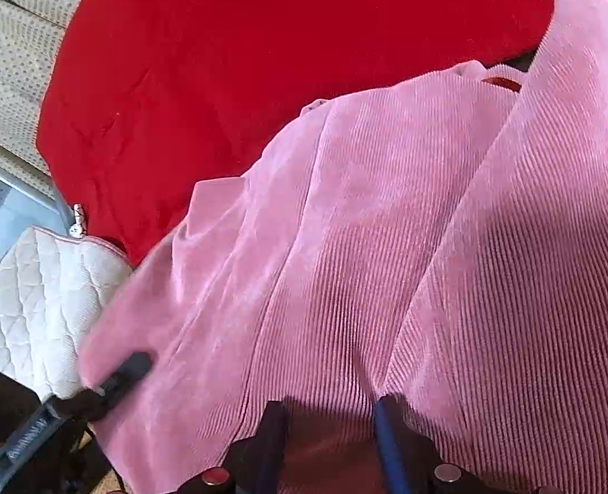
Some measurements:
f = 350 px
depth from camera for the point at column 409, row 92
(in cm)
The depth is 16.8 cm.
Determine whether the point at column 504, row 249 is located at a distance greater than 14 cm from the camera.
No
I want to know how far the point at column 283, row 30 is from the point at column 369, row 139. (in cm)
Roughly 16.7 cm in a straight line.
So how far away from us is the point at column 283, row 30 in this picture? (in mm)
I'd estimate 254 mm.
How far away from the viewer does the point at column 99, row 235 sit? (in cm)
Roughly 58.2 cm from the viewpoint.
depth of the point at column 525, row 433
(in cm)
The point at column 525, row 433 sits about 7.4 cm away.
